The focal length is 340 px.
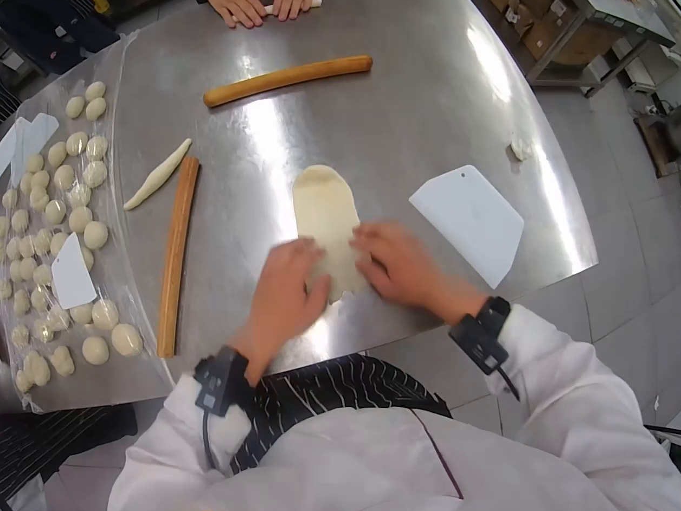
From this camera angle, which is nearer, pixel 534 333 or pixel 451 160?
pixel 534 333

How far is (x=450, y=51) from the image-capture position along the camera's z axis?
0.543 metres

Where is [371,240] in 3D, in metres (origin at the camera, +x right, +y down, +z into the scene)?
(0.038, -0.019, 0.413)

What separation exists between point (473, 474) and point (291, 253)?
0.306 m

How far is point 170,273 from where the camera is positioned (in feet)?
1.459

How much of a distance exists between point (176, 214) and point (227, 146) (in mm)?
136

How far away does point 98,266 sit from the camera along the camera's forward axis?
1.484 ft

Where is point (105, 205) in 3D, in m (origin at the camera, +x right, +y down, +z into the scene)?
(-0.404, -0.091, 0.466)

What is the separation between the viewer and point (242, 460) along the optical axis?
41.7cm

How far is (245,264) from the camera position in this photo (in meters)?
0.464

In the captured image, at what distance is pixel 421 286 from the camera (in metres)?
0.378

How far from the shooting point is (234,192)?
0.486m

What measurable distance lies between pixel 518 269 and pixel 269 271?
38.8 cm

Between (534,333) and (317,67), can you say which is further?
(317,67)

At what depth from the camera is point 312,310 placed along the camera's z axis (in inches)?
15.01

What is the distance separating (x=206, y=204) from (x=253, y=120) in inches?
6.26

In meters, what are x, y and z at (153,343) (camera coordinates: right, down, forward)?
(-0.285, 0.131, 0.439)

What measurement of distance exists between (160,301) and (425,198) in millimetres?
426

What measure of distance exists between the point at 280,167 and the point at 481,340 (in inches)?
14.65

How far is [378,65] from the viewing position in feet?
1.735
